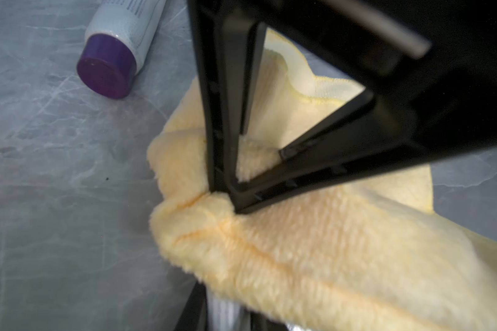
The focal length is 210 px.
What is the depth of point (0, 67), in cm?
12.1
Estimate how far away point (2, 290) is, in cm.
8.3
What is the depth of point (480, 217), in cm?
13.1
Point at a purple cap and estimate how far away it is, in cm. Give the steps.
Location: (105, 68)
Endpoints: (97, 92), (119, 40)
Size in the image = sqrt((119 - 97)^2 + (92 - 40)^2) = 56 px
Physical size ≈ 3.1 cm
Depth = focal length * physical size / size in the image = 210 * 3.1 / 56 = 11.6 cm
